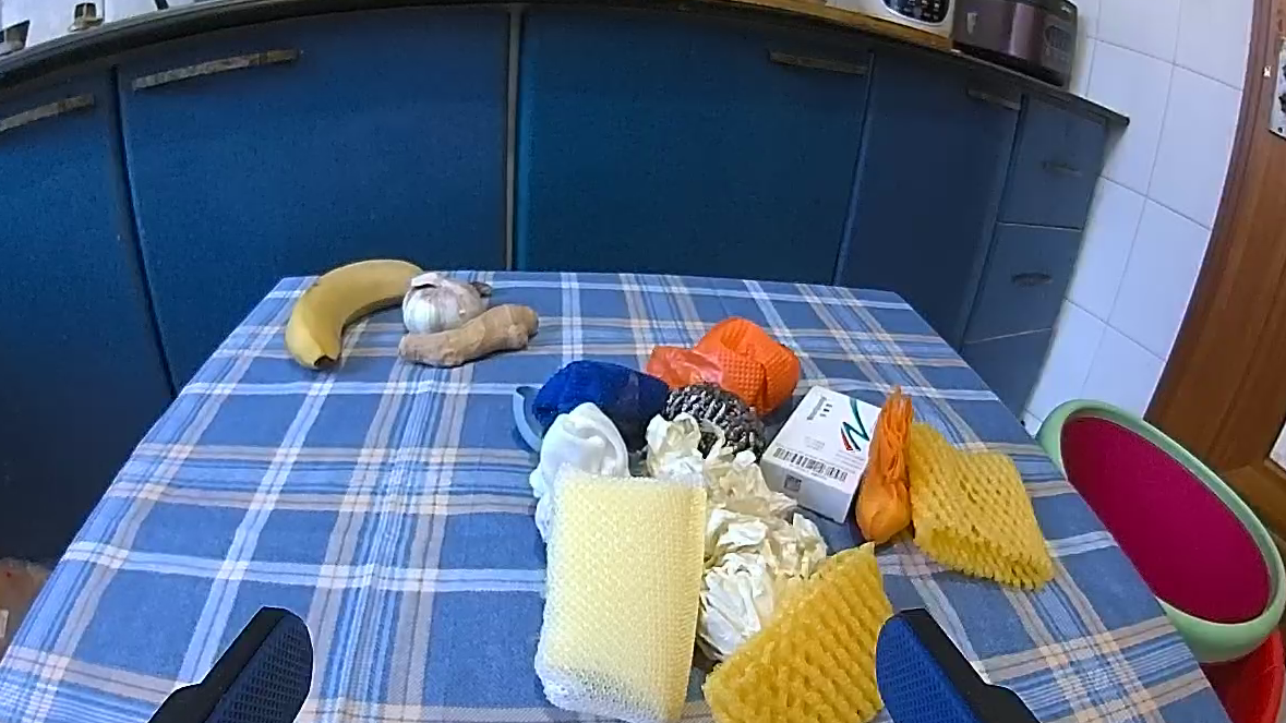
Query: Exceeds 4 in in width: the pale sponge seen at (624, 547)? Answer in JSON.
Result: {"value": false}
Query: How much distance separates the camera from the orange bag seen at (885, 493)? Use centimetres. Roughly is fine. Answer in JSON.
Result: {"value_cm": 29}
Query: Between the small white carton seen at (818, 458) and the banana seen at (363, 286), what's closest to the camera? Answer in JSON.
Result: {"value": "small white carton"}
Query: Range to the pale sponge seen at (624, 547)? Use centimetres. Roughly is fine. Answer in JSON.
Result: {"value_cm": 22}
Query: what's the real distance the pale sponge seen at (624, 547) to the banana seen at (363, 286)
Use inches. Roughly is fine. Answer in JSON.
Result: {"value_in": 13}
